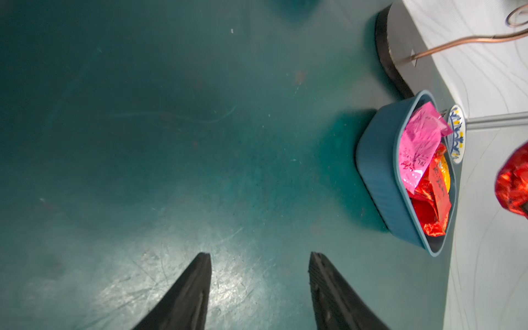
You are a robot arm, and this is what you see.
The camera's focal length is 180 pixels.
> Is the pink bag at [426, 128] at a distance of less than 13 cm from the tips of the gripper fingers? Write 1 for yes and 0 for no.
0
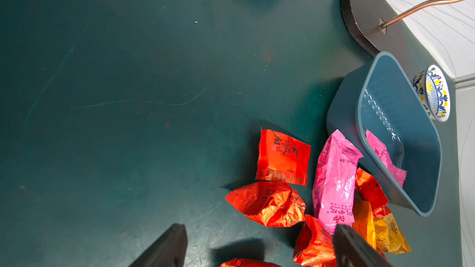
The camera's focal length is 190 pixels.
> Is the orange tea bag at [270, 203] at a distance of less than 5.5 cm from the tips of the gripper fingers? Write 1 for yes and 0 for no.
0
